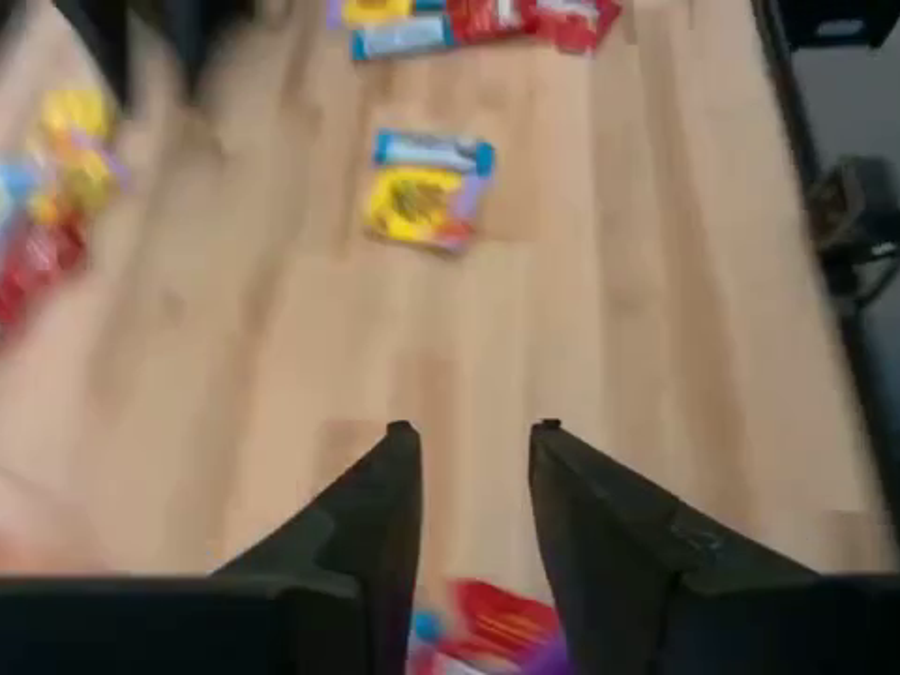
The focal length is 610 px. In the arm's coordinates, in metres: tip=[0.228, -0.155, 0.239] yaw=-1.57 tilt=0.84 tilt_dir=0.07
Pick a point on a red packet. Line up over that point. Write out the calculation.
Red packet: pixel (497, 619)
Going straight down, the gripper lands at: (477, 593)
Error right in the picture ≈ 0.010 m
Error up in the picture ≈ -0.013 m
Picture right, in the arm's axes = (cos(yaw), sin(yaw)) = (cos(-1.57), sin(-1.57)) = (0.001, -1.000)
Picture up, in the arm's axes = (-sin(yaw), cos(yaw)) = (1.000, 0.001)
Move = error right × picture right + error up × picture up = 0.010 × (0.001, -1.000) + (-0.013) × (1.000, 0.001) = (-0.013, -0.010) m
New position = tip + move = (0.228, -0.155) + (-0.013, -0.010) = (0.215, -0.165) m
Length of the move = √((-0.013)² + (-0.010)²) = 0.016 m
Lined up before moving (within 0.02 m)? 0.016 < 0.02, so yes
